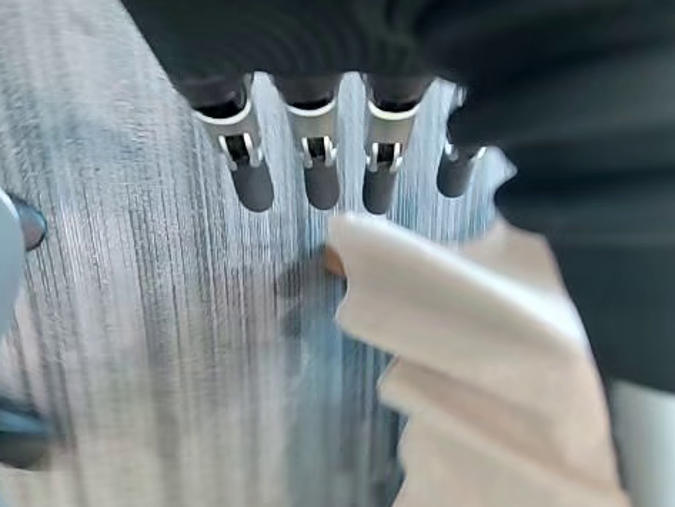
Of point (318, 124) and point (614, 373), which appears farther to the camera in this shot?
point (318, 124)

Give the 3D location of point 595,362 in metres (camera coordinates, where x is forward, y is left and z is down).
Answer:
(0.090, -0.054, 0.023)

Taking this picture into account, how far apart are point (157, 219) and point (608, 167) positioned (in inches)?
22.85

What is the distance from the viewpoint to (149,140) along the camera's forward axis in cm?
54.3

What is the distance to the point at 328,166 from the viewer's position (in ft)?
0.528

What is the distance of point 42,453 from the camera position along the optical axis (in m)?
0.591

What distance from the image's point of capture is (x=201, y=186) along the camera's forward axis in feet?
1.893

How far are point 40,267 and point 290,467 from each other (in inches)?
20.11

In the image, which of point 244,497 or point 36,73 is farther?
point 244,497

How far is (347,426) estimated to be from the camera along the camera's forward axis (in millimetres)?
772

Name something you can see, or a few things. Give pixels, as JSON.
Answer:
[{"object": "beige bed skirt", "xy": [490, 393]}]

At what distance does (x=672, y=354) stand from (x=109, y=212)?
0.595 metres

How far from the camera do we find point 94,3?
1.597 feet

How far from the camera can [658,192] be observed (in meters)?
0.056

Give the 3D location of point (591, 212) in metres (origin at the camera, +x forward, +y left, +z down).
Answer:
(0.061, -0.035, -0.006)

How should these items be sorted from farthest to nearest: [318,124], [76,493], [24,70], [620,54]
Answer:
1. [76,493]
2. [24,70]
3. [318,124]
4. [620,54]

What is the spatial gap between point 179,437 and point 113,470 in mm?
102

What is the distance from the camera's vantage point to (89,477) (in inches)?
24.77
